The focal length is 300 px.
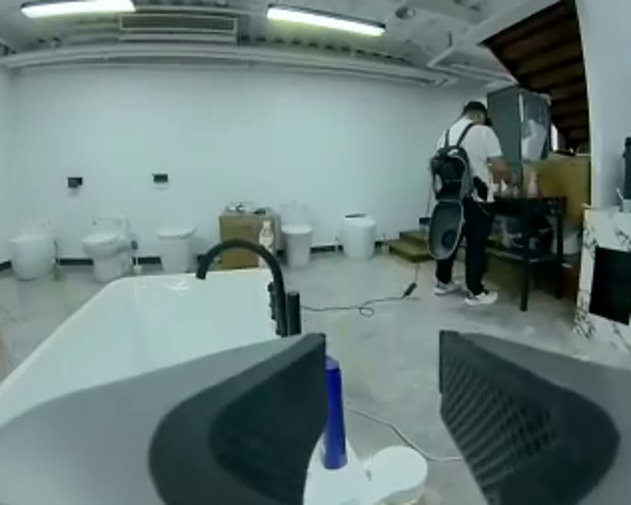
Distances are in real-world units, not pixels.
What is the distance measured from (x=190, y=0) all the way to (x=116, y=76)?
4.613ft

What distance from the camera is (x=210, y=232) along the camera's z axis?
12.315 feet

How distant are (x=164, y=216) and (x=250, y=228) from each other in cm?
127.1

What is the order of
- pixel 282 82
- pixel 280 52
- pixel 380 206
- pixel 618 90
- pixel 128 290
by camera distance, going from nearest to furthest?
pixel 128 290
pixel 618 90
pixel 280 52
pixel 282 82
pixel 380 206

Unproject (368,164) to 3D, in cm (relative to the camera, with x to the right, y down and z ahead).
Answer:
(71.2, -120.6, 396.9)

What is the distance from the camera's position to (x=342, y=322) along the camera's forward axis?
217.6 cm

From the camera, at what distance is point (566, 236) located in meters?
2.074

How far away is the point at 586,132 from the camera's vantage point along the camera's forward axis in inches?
108.95

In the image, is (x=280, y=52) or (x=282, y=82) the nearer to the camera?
(x=280, y=52)

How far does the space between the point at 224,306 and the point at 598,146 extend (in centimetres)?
278.5

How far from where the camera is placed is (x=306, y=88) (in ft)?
11.730

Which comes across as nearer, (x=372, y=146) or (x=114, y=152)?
(x=114, y=152)

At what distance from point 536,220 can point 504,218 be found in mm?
367

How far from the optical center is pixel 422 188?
4.239m

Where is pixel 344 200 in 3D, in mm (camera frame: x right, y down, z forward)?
(382, -698, 4022)

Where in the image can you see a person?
(466, 206)

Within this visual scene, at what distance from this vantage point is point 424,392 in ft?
4.457

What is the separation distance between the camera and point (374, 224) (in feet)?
11.832
